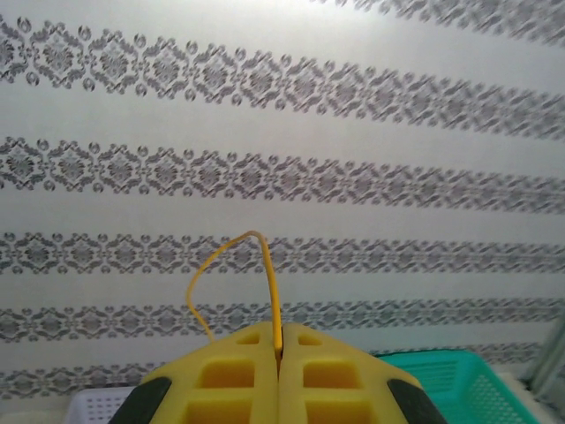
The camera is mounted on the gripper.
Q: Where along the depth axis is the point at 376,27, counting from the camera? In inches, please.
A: Depth: 17.7 inches.
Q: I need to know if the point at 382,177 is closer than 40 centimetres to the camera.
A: no
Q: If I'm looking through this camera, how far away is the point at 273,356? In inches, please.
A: 2.9 inches, roughly.
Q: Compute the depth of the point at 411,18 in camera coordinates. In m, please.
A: About 0.453 metres from the camera.
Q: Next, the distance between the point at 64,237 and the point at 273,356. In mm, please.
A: Roughly 520 millimetres.
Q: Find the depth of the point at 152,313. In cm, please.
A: About 58.1 centimetres from the camera.
